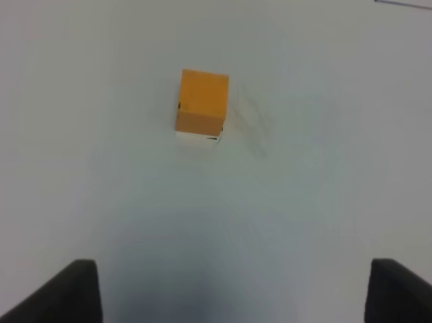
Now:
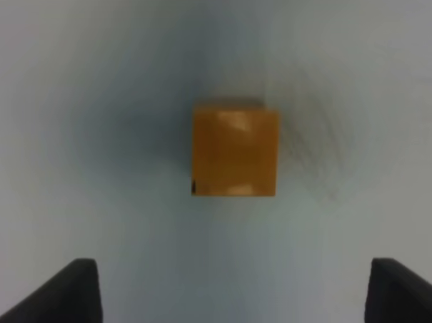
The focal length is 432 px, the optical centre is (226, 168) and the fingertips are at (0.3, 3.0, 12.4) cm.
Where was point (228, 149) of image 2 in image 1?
[200, 89]
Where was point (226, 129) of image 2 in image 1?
[200, 79]
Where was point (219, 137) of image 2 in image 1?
[195, 83]
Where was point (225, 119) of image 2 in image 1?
[200, 74]
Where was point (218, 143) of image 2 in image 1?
[194, 85]
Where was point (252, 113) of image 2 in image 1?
[215, 74]
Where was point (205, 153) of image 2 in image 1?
[186, 89]
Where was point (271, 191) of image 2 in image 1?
[223, 114]
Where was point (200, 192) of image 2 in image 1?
[183, 107]
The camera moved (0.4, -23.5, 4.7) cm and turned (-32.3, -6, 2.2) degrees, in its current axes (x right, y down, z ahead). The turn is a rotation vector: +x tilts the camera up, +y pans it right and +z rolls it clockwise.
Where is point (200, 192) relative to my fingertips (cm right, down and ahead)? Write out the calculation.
In image 1: (183, 107)
Lens distortion: small
With the camera's turn undone = (183, 107) rotated by (32.3, 6, -2.2) degrees = (215, -196)
Disparity in y = -196 − 192 = -388 px
Pixels from centre = -196 − 168 = -364 px
Depth = (focal length × move down − pixels from centre × move ahead) / disparity = (432 × (-23.5) − (-364) × 4.7) / (-388) = (-10152 − (-1710.8)) / (-388) = -8441.2 / (-388) = 21.8 cm
Right of the camera = (x − centre x) × depth / focal length = (200 − 226) × 21.8 / 432 = -1.3 cm
Down from the camera = (y − centre y) × depth / focal length = (192 − 168) × 21.8 / 432 = 1.2 cm
From the fingertips = (right, down, depth) − fingertips = (-1.3, 1.2, 21.8) − (0.3, 3.0, 12.4) = (-1.6, -1.8, 9.4) cm
Between the fingers? no
